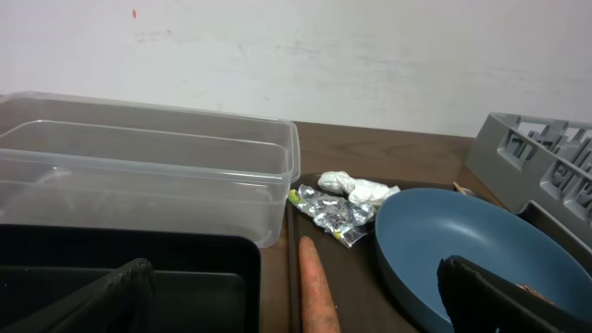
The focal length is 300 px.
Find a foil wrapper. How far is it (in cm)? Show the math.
Position in the image: (339, 215)
Edges: (304, 185), (366, 231)
Apparent size = sqrt((366 - 304)^2 + (231 - 185)^2) = 77 px
Physical size ≈ 9.3 cm
Distance from the camera = focal length * physical size / apparent size = 300 * 9.3 / 77 = 36.2 cm
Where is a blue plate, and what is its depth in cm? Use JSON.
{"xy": [437, 223], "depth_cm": 36.5}
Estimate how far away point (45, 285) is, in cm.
24.6
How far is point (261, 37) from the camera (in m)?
0.530
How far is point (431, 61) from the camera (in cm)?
58.3
